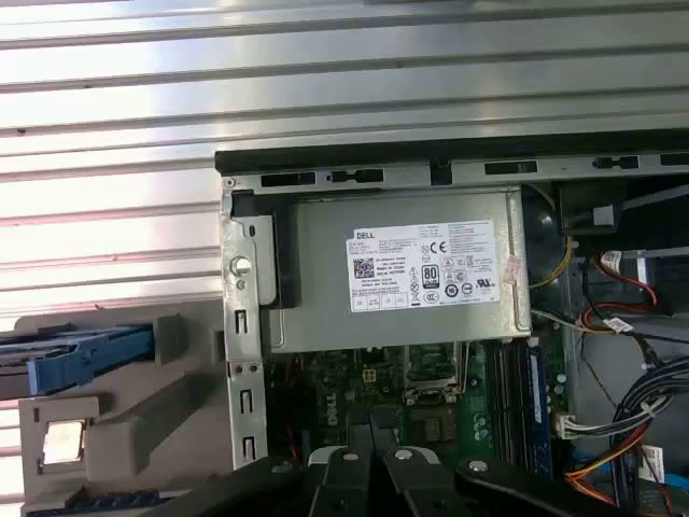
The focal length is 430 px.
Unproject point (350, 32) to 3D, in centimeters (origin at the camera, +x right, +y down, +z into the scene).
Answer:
(0.8, -21.2, 39.0)

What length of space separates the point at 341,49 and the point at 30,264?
0.340m

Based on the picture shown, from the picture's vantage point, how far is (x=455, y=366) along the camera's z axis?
0.349 m

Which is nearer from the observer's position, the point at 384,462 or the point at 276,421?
the point at 384,462

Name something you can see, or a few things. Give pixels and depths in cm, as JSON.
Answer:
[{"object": "power supply", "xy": [408, 269], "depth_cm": 22.0}, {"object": "disk", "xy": [92, 354], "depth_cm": 24.9}, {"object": "chip", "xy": [64, 444], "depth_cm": 35.0}]

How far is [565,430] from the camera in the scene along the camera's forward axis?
1.110 feet

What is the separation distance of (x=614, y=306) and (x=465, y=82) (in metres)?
0.230

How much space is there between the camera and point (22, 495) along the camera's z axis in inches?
14.40

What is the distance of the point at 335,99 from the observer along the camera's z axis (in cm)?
38.6

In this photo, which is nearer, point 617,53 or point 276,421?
point 276,421

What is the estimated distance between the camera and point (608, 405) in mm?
380

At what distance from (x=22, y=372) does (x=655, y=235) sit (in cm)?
38.6

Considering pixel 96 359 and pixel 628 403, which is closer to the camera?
pixel 96 359

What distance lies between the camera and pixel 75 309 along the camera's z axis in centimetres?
37.3

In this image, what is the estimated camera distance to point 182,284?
1.235 feet

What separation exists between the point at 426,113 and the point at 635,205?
185 mm

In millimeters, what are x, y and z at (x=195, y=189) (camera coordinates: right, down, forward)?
(-131, -66, 380)

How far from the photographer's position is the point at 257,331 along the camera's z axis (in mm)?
205
